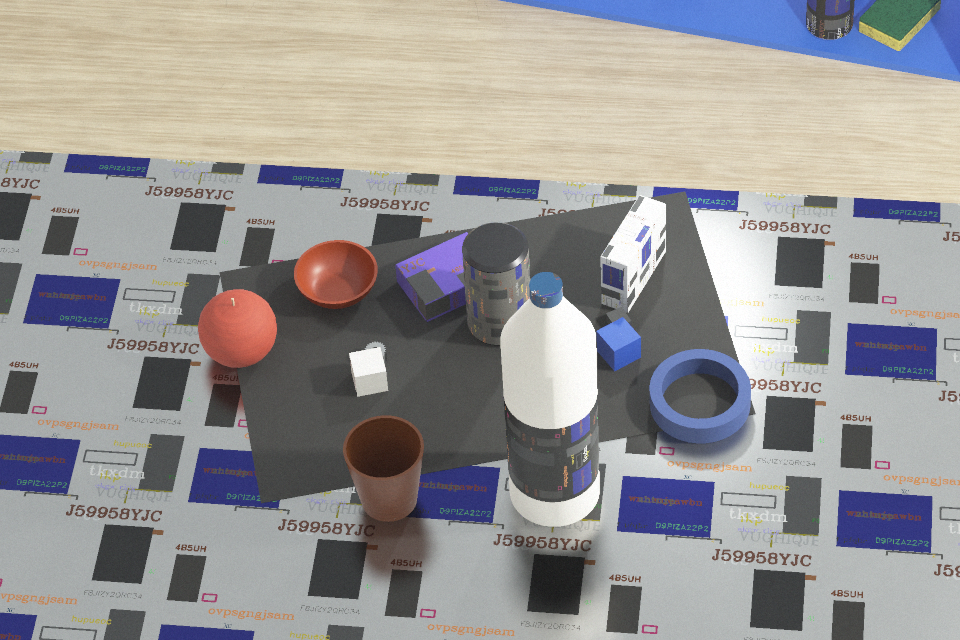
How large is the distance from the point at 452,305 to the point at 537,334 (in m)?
0.37

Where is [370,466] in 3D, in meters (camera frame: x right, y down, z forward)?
(-0.107, 0.143, 2.985)

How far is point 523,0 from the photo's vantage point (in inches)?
171.78

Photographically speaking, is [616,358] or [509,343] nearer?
[509,343]

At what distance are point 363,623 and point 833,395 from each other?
530 mm

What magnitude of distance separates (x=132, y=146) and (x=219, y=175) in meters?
0.98

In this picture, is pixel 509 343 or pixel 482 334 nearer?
pixel 509 343

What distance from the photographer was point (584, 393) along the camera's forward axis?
9.263 ft

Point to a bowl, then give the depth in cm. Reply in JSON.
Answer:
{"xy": [335, 273], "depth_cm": 317.3}

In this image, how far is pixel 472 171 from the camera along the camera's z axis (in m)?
4.17

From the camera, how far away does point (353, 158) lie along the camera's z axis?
4.20 metres

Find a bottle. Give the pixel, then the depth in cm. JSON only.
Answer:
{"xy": [551, 406], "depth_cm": 281.6}

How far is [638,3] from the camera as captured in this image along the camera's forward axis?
4.34 m

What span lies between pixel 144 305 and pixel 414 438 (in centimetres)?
38.0

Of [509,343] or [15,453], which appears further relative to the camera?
[15,453]

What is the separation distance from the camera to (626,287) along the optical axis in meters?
3.10

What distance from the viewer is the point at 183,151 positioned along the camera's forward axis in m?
4.22

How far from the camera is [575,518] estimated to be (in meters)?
2.96

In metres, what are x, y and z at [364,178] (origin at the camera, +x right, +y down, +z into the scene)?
(-0.123, -0.151, 3.262)
